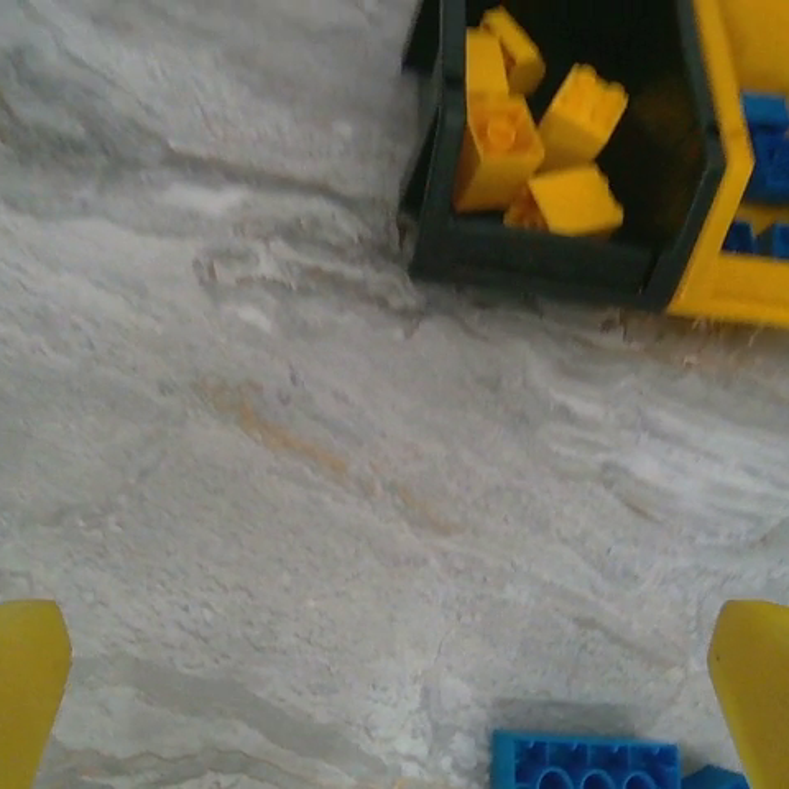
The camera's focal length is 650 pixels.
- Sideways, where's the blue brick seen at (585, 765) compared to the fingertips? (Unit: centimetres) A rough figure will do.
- 7 centimetres to the right.
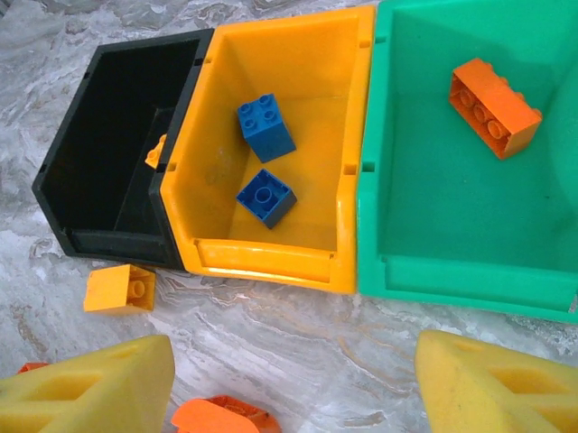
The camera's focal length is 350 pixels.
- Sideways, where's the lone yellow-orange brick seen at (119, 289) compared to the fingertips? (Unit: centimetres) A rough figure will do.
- 13 centimetres to the left.
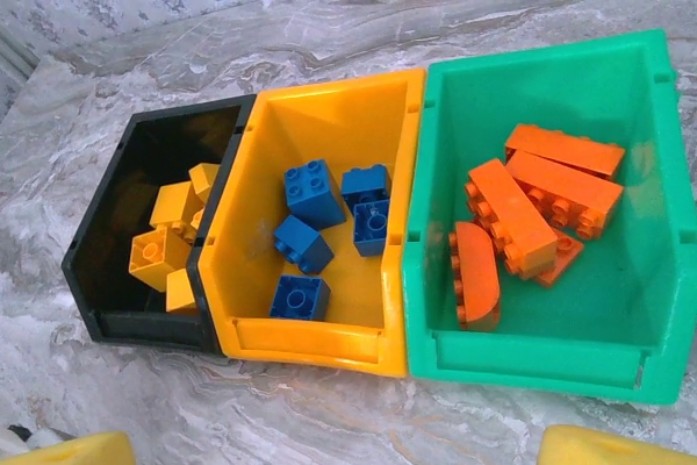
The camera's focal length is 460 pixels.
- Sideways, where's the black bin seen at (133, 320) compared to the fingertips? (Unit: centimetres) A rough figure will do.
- 14 centimetres to the left.
